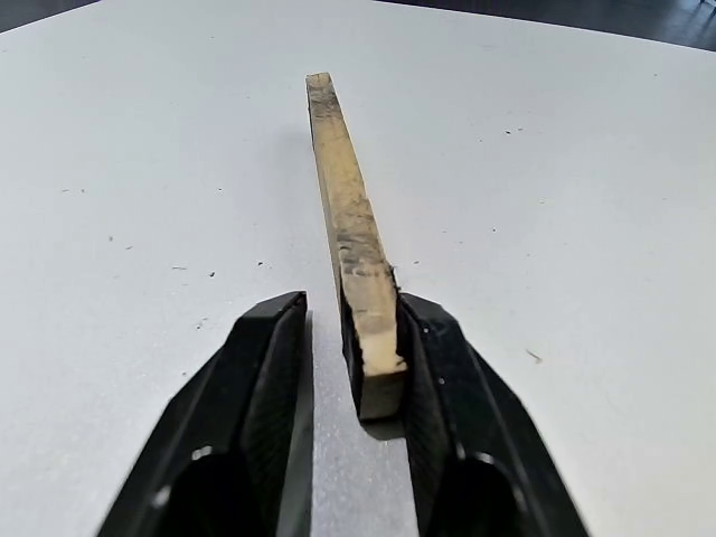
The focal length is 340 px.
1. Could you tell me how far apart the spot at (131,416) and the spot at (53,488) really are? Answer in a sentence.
They're about 0.8 in apart.
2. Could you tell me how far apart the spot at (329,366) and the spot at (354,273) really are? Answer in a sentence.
They're about 1.1 in apart.
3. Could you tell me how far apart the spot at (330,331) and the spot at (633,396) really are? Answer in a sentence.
They're about 3.4 in apart.
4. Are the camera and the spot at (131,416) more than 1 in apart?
yes
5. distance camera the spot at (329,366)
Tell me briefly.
About 3.8 in.
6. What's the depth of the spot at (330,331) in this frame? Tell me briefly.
Roughly 4.1 in from the viewpoint.
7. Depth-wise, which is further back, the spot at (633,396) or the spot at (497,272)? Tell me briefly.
The spot at (497,272).
